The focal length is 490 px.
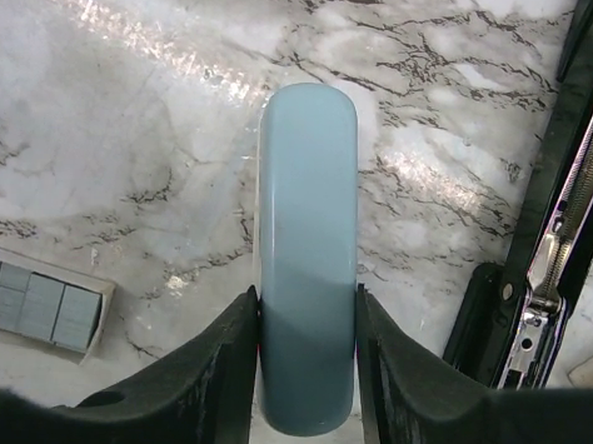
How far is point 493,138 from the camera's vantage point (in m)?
0.184

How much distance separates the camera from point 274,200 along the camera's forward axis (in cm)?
14.1

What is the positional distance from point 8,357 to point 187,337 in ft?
0.225

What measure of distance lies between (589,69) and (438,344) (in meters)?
0.114

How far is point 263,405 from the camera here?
142 millimetres

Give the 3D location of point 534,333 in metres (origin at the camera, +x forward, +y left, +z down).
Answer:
(0.166, -0.084, 0.039)

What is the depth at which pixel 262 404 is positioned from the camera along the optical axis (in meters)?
0.142

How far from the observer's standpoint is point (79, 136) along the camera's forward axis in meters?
0.182

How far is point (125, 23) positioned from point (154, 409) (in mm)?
151

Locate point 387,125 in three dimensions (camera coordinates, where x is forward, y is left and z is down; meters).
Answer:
(0.183, -0.034, -0.036)

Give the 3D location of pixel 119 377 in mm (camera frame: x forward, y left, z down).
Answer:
(194, 69, 61)

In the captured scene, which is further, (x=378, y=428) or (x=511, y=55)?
(x=511, y=55)

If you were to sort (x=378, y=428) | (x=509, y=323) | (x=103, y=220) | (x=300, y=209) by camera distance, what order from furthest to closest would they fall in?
(x=103, y=220), (x=509, y=323), (x=300, y=209), (x=378, y=428)

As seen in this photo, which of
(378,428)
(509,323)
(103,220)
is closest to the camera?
(378,428)

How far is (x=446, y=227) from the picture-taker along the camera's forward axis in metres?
0.188

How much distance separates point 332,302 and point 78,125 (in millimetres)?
113

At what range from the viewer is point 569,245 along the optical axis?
6.41 inches

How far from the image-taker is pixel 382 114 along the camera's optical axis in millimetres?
182

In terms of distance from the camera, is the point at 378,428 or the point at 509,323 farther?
the point at 509,323

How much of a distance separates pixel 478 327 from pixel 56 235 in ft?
0.533

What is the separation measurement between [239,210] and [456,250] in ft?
0.279

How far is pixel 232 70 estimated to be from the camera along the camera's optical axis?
0.591 feet
